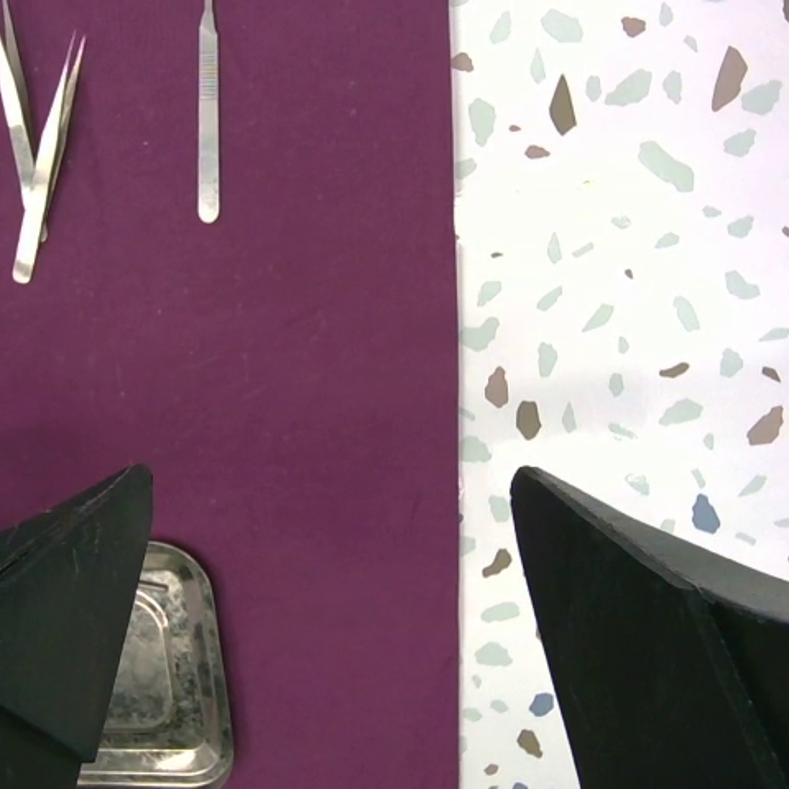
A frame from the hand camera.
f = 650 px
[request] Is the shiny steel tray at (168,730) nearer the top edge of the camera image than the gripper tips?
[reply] No.
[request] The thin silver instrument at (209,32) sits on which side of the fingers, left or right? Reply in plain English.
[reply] Aligning the TCP with the thin silver instrument at (209,32) requires a shift to the left.
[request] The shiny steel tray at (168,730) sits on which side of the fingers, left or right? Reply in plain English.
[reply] Aligning the TCP with the shiny steel tray at (168,730) requires a shift to the left.
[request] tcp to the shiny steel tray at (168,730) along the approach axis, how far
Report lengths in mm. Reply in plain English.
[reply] In the pointing direction, the distance still to close between the jaws and the shiny steel tray at (168,730) is 17 millimeters.
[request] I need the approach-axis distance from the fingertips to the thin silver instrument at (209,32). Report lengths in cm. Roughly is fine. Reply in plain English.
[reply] The forward distance from the fingertips along the approach axis to the thin silver instrument at (209,32) is 27 centimeters.
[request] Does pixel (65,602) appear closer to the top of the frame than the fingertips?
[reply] No.
